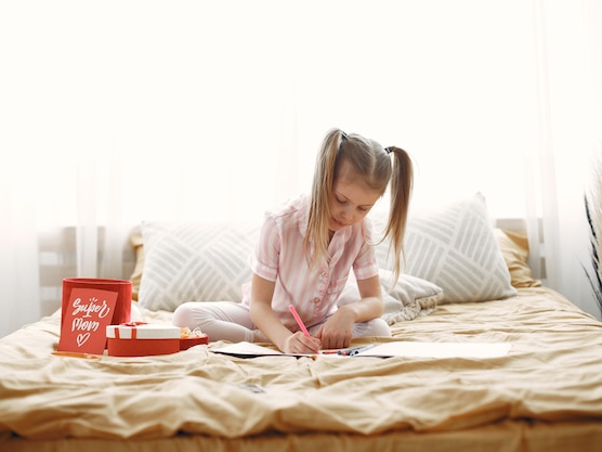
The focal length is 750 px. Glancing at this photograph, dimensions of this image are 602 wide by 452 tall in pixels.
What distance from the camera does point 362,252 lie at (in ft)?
6.18

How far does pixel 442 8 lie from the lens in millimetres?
2760

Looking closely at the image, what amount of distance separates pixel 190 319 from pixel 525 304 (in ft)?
3.24

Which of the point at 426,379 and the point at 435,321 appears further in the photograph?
the point at 435,321

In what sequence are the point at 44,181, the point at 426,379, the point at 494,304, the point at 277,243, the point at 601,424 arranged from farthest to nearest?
the point at 44,181
the point at 494,304
the point at 277,243
the point at 426,379
the point at 601,424

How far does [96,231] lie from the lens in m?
2.64

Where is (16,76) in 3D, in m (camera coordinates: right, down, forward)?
(-1.00, -0.53, 2.65)

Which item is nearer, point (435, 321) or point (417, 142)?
point (435, 321)

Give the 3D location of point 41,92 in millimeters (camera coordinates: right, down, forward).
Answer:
(-920, -473, 2667)

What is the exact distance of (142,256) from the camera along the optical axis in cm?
259

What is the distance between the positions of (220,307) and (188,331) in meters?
0.27

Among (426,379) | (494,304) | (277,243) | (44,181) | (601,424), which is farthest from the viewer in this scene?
(44,181)

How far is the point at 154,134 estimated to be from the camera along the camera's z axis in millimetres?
2711

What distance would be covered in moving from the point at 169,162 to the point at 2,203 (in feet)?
1.93

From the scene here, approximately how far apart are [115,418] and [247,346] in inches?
22.6

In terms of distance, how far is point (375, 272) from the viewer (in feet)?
6.16

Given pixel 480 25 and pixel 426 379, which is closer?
pixel 426 379

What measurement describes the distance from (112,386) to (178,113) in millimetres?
1731

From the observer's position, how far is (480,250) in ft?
7.99

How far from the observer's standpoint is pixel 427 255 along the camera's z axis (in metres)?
2.42

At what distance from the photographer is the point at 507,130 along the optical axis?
2748mm

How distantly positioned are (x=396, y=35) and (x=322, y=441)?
6.87ft

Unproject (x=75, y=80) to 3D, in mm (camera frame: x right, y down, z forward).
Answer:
(-801, -515, 2666)
